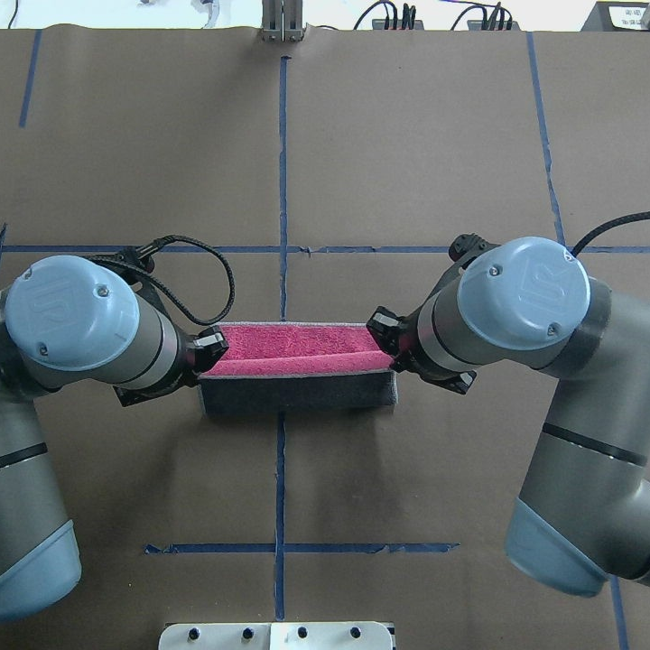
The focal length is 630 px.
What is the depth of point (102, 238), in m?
0.902
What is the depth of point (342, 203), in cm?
92.7
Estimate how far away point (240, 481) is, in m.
0.785
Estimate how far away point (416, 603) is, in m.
0.736
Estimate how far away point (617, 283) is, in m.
0.885
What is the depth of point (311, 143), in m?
0.962
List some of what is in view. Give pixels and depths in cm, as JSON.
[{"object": "aluminium frame post", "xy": [281, 20], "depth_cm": 99.2}]
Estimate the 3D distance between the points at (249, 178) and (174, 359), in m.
0.450
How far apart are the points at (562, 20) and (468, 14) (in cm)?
18.3
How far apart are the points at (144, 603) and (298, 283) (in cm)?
44.6
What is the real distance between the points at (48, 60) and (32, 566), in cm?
84.8
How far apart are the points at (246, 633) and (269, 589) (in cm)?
5.4
